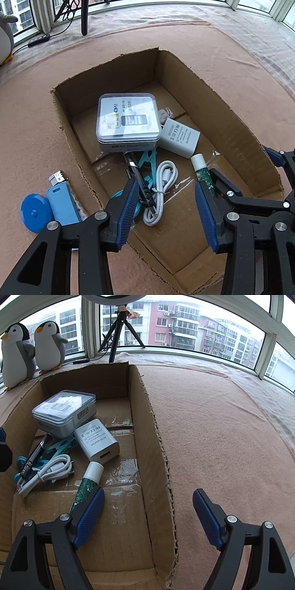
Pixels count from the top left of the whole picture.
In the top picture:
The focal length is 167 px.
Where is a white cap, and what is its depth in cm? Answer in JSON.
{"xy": [199, 165], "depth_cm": 19.5}
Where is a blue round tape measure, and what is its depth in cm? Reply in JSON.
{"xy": [34, 211], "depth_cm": 13.8}
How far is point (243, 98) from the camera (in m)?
0.300
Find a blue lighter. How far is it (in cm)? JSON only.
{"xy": [62, 207], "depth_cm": 15.0}
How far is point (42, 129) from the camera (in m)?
0.199
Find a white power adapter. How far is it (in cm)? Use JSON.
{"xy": [180, 138], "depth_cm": 20.2}
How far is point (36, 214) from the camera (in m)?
0.138
